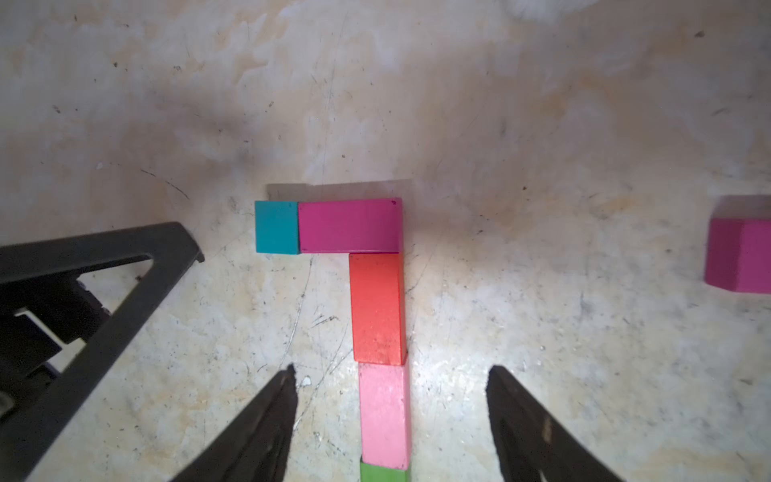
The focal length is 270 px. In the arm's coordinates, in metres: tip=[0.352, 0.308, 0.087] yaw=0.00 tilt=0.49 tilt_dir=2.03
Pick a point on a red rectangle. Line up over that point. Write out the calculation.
Red rectangle: at (377, 307)
Going straight down, the gripper lands at: (415, 321)
Error right in the picture ≈ -0.021 m
Error up in the picture ≈ 0.011 m
Picture right, in the arm's axes = (cos(yaw), sin(yaw)) = (cos(0.00), sin(0.00)) = (1.000, 0.000)
Picture up, in the arm's axes = (-sin(yaw), cos(yaw)) = (0.000, 1.000)
Move = error right × picture right + error up × picture up = -0.021 × (1.000, 0.000) + 0.011 × (0.000, 1.000) = (-0.021, 0.011) m
New position = tip + move = (0.352, 0.308) + (-0.021, 0.011) = (0.331, 0.319) m
Distance to move = √((-0.021)² + 0.011²) = 0.024 m
Lined up already (within 0.02 m)? 0.024 ≥ 0.02, so no
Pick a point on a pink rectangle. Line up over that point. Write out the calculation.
Pink rectangle: at (384, 415)
Going straight down, the gripper lands at: (415, 321)
Error right in the picture ≈ -0.017 m
Error up in the picture ≈ -0.053 m
Picture right, in the arm's axes = (cos(yaw), sin(yaw)) = (cos(0.00), sin(0.00)) = (1.000, 0.000)
Picture up, in the arm's axes = (-sin(yaw), cos(yaw)) = (0.000, 1.000)
Move = error right × picture right + error up × picture up = -0.017 × (1.000, 0.000) + (-0.053) × (0.000, 1.000) = (-0.017, -0.053) m
New position = tip + move = (0.352, 0.308) + (-0.017, -0.053) = (0.335, 0.255) m
Distance to move = √((-0.017)² + (-0.053)²) = 0.056 m
Lined up already (within 0.02 m)? 0.056 ≥ 0.02, so no
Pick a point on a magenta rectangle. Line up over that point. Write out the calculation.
Magenta rectangle: at (349, 224)
Going straight down, the gripper lands at: (415, 321)
Error right in the picture ≈ -0.037 m
Error up in the picture ≈ 0.057 m
Picture right, in the arm's axes = (cos(yaw), sin(yaw)) = (cos(0.00), sin(0.00)) = (1.000, 0.000)
Picture up, in the arm's axes = (-sin(yaw), cos(yaw)) = (0.000, 1.000)
Move = error right × picture right + error up × picture up = -0.037 × (1.000, 0.000) + 0.057 × (0.000, 1.000) = (-0.037, 0.057) m
New position = tip + move = (0.352, 0.308) + (-0.037, 0.057) = (0.315, 0.365) m
Distance to move = √((-0.037)² + 0.057²) = 0.068 m
Lined up already (within 0.02 m)? 0.068 ≥ 0.02, so no
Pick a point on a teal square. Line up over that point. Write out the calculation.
Teal square: at (276, 227)
Going straight down, the gripper lands at: (415, 321)
Error right in the picture ≈ -0.086 m
Error up in the picture ≈ 0.055 m
Picture right, in the arm's axes = (cos(yaw), sin(yaw)) = (cos(0.00), sin(0.00)) = (1.000, 0.000)
Picture up, in the arm's axes = (-sin(yaw), cos(yaw)) = (0.000, 1.000)
Move = error right × picture right + error up × picture up = -0.086 × (1.000, 0.000) + 0.055 × (0.000, 1.000) = (-0.086, 0.055) m
New position = tip + move = (0.352, 0.308) + (-0.086, 0.055) = (0.266, 0.363) m
Distance to move = √((-0.086)² + 0.055²) = 0.102 m
Lined up already (within 0.02 m)? 0.102 ≥ 0.02, so no
